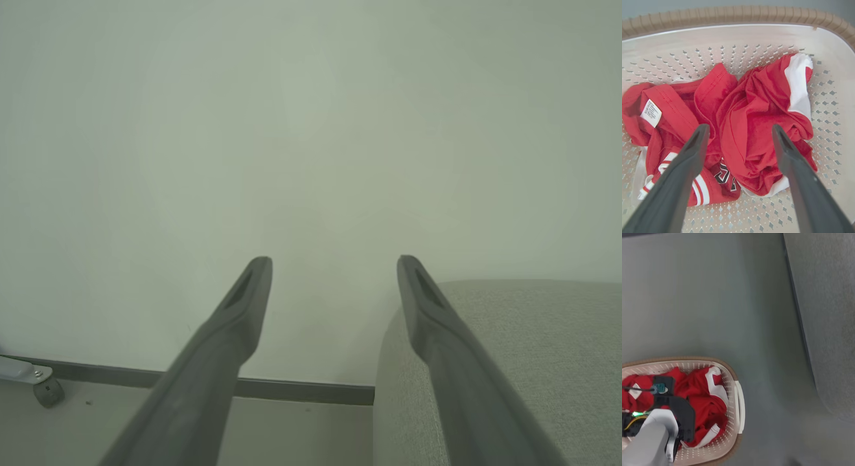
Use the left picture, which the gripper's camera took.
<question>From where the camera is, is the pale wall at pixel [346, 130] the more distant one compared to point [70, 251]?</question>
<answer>No</answer>
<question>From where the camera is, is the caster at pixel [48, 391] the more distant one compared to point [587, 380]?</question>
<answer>Yes</answer>
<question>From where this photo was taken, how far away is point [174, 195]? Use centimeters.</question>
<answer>51.0</answer>
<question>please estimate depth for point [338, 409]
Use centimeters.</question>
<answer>59.2</answer>
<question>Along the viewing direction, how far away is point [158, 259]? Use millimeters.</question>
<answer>560</answer>
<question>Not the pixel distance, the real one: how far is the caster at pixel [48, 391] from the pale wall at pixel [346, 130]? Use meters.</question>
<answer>0.755</answer>
